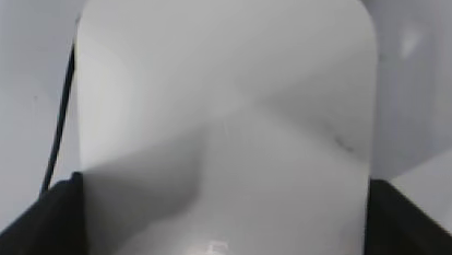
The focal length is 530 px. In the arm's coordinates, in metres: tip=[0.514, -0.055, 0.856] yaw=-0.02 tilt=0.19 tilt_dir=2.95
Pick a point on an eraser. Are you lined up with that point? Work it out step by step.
Eraser: at (223, 177)
Where the gripper would land: (220, 215)
Gap right in the picture ≈ 0.002 m
Gap up in the picture ≈ 0.015 m
Picture right, in the arm's axes = (cos(yaw), sin(yaw)) = (cos(-0.02), sin(-0.02)) = (1.000, -0.020)
Picture up, in the arm's axes = (-sin(yaw), cos(yaw)) = (0.020, 1.000)
Move = gap right · picture right + gap up · picture up = 0.002 · (1.000, -0.020) + 0.015 · (0.020, 1.000) = (0.002, 0.015) m
Target = tip + move = (0.514, -0.055) + (0.002, 0.015) = (0.516, -0.040) m
Length of the move = √(0.002² + 0.015²) = 0.015 m
Lined up (within 0.02 m)? 0.015 < 0.02, so yes
